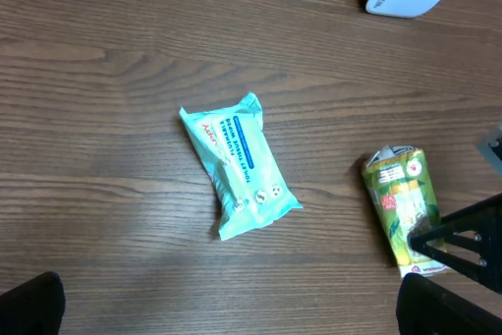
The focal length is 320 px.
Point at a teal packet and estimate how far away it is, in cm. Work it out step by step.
Location: (225, 129)
Opposite edges: (224, 108), (262, 226)
Size in pixels = √((262 − 224)² + (226 − 108)²) = 124 px
Actual size ≈ 11.3 cm
Depth = focal length × actual size / size in pixels = 320 × 11.3 / 124 = 29.2 cm
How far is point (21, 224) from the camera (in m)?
0.27
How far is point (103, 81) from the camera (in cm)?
29.7
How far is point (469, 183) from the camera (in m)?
0.39
